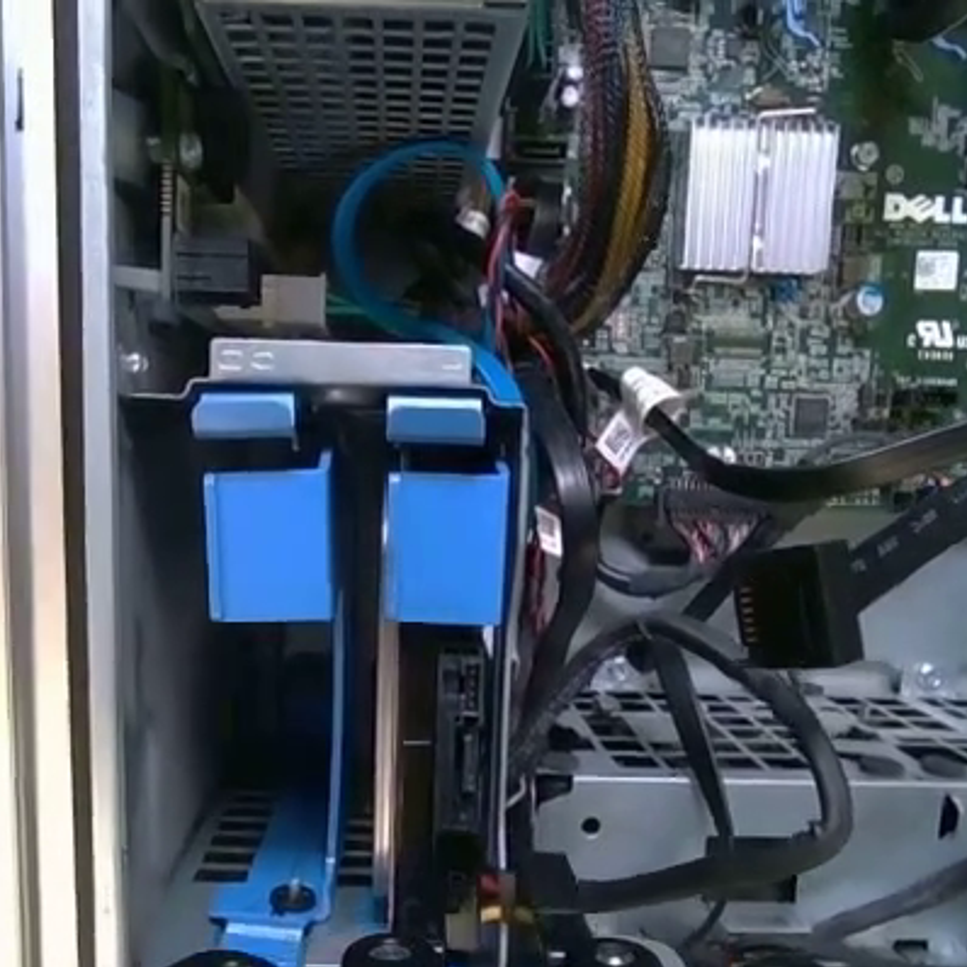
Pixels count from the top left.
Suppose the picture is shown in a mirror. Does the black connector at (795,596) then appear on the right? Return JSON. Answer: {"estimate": "no"}
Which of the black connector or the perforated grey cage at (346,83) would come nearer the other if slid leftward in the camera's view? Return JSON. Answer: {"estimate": "the black connector"}
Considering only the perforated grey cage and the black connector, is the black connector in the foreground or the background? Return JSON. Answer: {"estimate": "the foreground"}
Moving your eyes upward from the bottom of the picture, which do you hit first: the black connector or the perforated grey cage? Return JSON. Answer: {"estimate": "the black connector"}
